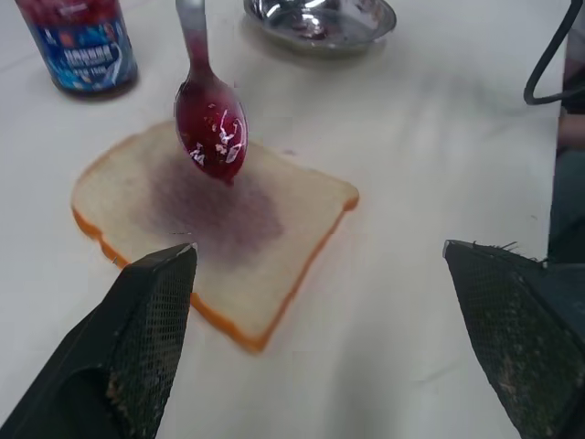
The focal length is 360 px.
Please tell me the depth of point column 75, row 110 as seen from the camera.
9.7 inches
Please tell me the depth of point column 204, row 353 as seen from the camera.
6.0 inches
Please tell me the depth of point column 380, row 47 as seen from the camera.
13.2 inches
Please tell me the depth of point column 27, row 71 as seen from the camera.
10.6 inches
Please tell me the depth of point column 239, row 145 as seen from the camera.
5.8 inches
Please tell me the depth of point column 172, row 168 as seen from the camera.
7.9 inches
